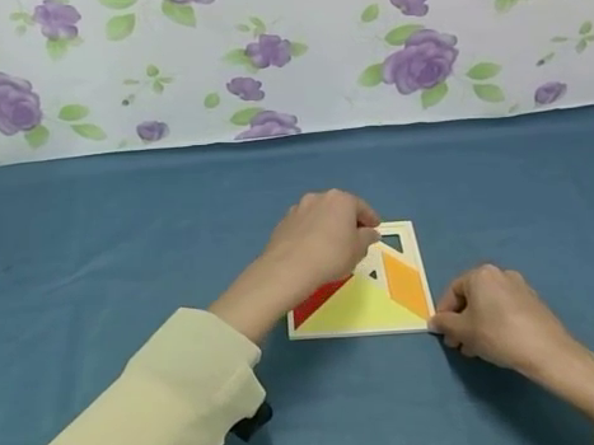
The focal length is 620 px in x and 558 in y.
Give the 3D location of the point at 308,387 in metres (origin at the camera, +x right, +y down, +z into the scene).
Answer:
(0.009, 0.150, 0.536)

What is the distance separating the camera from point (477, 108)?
715 millimetres

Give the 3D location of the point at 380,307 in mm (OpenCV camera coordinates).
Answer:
(74, 83, 575)

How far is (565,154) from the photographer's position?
0.709 m

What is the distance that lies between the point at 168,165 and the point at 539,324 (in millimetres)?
445

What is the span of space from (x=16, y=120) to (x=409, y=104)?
1.437 ft

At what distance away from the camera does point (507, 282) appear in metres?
0.493

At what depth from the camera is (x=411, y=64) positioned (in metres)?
0.667

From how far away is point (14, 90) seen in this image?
639mm

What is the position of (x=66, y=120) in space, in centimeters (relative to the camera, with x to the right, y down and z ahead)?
(-25.5, -12.5, 66.9)

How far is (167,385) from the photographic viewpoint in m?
0.377

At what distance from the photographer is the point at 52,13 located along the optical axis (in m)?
0.567

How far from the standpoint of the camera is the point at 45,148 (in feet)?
2.292

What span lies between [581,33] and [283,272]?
1.499 ft

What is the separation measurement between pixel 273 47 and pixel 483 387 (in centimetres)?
40.1

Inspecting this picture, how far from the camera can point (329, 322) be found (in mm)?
563

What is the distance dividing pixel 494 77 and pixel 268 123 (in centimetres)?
25.8
